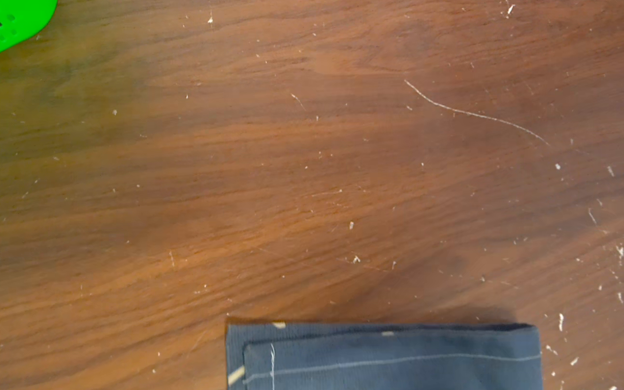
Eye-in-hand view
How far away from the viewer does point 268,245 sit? Close to 21.9 cm.
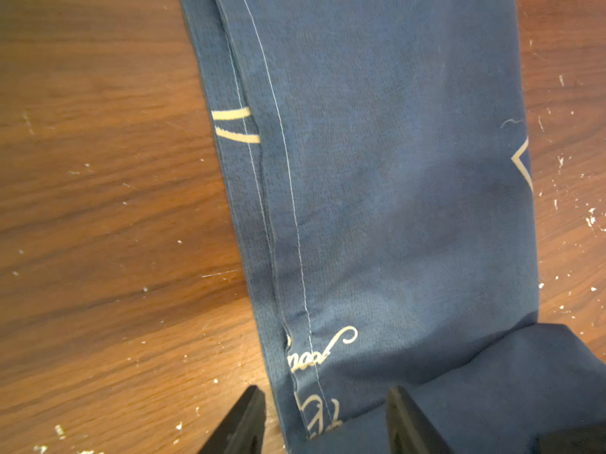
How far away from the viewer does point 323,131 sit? Close to 15.9 cm.
